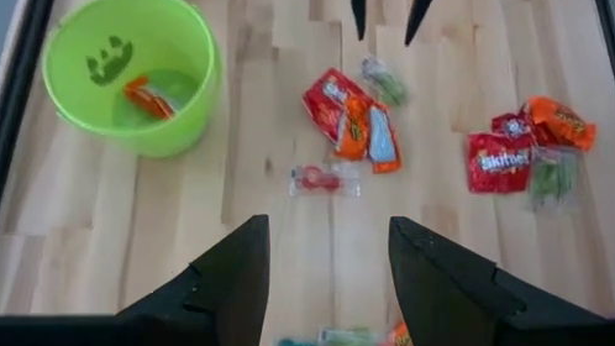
- Measure the straight-line distance from the point at (168, 90) to the point at (157, 157). Use centimeters.
- 8.0 cm
- Can you tell how far the point at (141, 169) is from the camera in centimeters?
- 43.0 cm
- How much farther than the point at (136, 136) is the point at (157, 157) from the camera in centimeters?
- 10.9 cm
